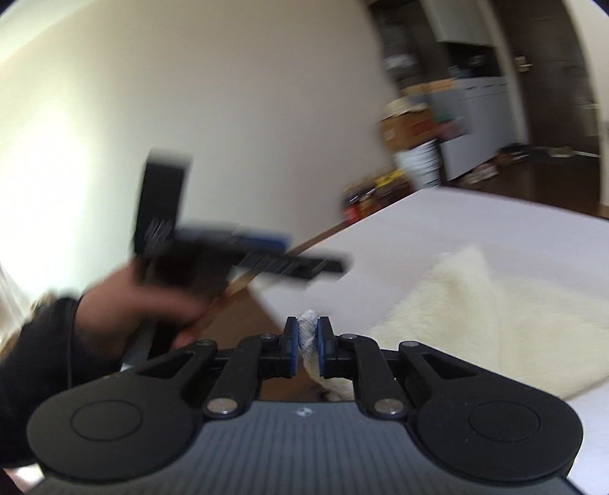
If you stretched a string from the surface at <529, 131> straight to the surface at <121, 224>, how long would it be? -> 3.89 m
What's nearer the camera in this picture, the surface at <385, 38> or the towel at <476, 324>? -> The towel at <476, 324>
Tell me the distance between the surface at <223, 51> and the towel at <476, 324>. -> 1.89 m
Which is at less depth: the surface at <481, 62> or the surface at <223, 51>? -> The surface at <223, 51>
